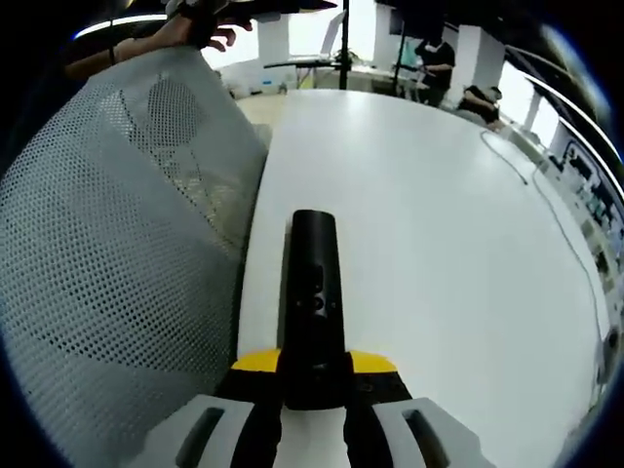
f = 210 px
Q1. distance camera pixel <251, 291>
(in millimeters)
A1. 150 mm

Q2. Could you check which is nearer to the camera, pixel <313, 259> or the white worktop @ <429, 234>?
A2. pixel <313, 259>

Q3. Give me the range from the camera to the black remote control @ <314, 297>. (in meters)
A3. 0.123 m

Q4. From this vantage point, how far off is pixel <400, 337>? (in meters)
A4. 0.131 m

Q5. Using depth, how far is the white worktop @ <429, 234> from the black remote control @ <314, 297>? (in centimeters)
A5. 14.1 cm

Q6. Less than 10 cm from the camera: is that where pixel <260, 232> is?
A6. no

